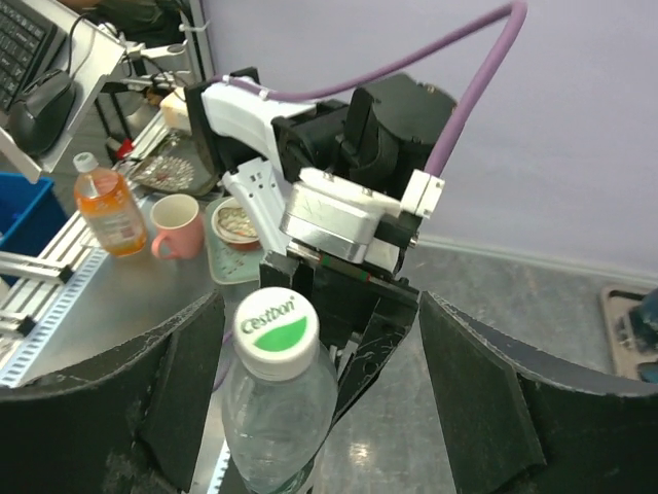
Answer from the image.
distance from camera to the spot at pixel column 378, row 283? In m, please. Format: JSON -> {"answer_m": 0.219}
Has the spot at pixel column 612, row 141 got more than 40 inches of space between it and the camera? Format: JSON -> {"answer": false}
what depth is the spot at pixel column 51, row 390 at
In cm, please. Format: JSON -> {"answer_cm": 6.7}
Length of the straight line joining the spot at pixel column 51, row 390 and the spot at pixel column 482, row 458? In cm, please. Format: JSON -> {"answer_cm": 8.9}
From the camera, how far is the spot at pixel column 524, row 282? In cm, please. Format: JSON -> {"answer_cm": 75.4}
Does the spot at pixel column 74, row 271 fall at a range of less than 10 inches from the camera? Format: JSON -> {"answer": false}
